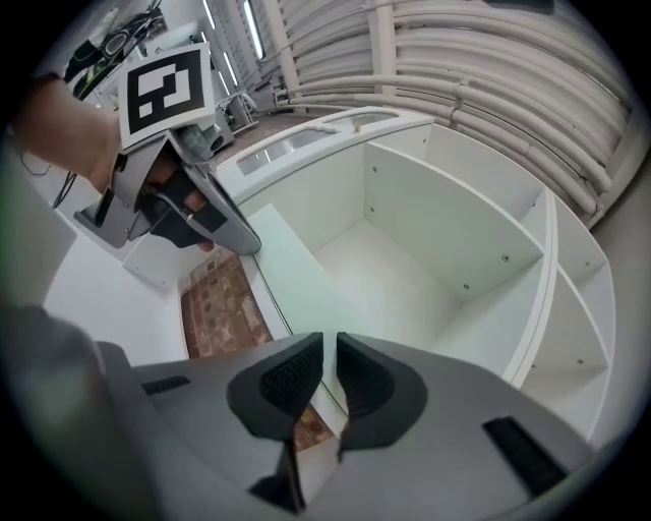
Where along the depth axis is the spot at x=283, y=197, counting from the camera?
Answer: 27.8 centimeters.
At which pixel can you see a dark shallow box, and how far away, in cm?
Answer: No dark shallow box in this image.
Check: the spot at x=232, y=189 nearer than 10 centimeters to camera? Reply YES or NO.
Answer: NO.
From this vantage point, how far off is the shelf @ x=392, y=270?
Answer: 38.5 centimeters.
